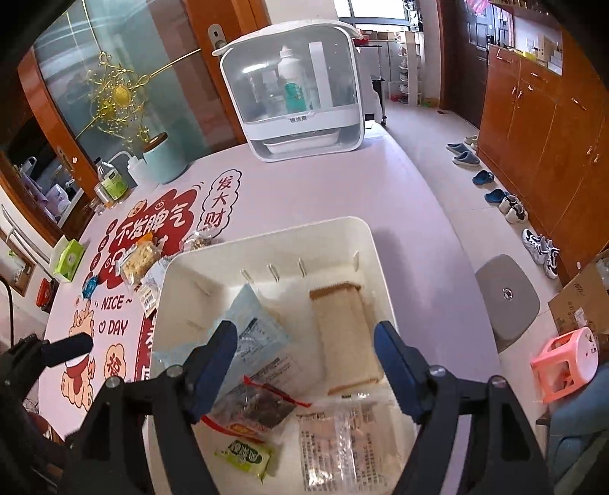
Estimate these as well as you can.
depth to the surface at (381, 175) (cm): 39
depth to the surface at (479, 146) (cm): 137
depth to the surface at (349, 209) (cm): 36
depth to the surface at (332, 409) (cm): 19
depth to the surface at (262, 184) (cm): 45
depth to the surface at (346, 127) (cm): 41
